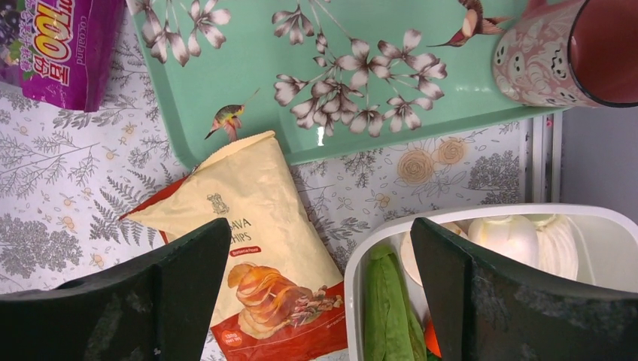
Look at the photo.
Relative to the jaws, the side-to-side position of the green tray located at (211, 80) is 4.7 in to the left.
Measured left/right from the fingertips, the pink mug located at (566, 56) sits 6.5 in to the right.
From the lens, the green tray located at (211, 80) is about 13.8 in away.
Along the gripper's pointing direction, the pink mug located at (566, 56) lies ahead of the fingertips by 4.8 in.
